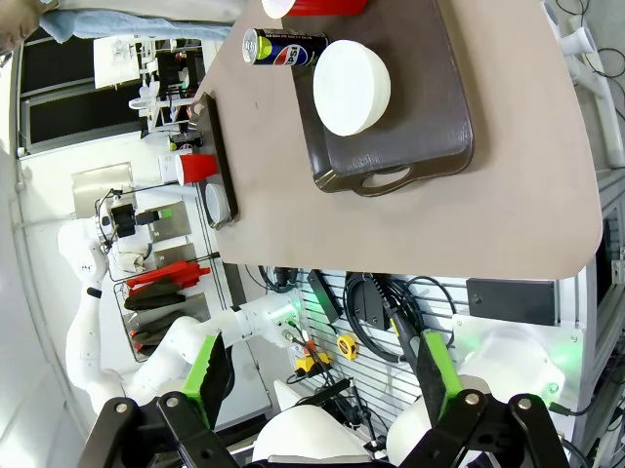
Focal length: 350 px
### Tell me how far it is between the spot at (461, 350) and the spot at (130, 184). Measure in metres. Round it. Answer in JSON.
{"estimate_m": 4.1}

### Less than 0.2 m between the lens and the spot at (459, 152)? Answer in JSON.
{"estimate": false}

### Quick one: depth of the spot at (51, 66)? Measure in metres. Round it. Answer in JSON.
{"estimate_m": 3.1}

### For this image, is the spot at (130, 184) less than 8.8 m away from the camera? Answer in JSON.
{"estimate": true}

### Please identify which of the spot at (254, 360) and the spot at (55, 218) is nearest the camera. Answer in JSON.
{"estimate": "spot at (55, 218)"}

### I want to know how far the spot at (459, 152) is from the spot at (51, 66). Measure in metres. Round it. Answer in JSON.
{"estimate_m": 4.8}

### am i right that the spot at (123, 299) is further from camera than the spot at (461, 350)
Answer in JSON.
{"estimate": true}

